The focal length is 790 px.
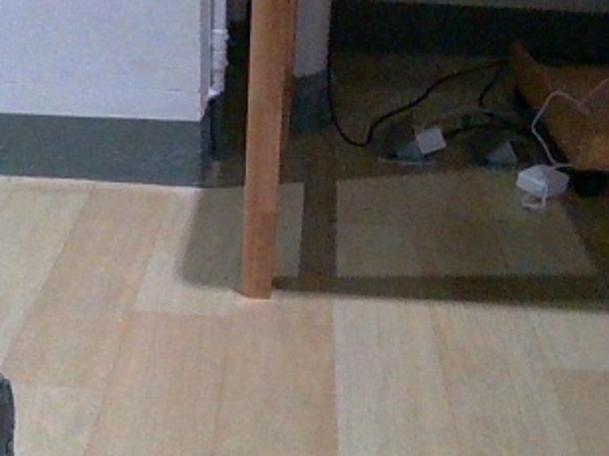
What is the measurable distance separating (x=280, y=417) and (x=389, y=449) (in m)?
0.12

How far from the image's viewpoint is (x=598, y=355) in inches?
37.15

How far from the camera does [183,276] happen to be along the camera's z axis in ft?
3.37

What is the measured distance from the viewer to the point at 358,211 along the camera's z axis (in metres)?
1.21

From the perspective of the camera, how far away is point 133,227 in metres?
1.12

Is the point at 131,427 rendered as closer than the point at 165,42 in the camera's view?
Yes

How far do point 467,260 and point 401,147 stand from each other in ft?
1.13

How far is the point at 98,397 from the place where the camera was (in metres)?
0.83

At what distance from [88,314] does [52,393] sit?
0.14m

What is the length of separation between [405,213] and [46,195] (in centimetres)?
54.5

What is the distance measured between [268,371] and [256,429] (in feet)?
0.30

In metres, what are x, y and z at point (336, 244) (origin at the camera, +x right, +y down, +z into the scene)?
(0.043, 0.024, 1.118)

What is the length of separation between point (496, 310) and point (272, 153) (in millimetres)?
358

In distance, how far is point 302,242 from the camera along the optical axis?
1117mm

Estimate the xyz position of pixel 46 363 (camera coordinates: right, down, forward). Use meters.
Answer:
(-0.289, 0.152, 0.868)

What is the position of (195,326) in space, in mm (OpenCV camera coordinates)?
(-132, 118, 945)

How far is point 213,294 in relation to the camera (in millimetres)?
998

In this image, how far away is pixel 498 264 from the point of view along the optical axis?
1098 millimetres

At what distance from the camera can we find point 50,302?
37.91 inches
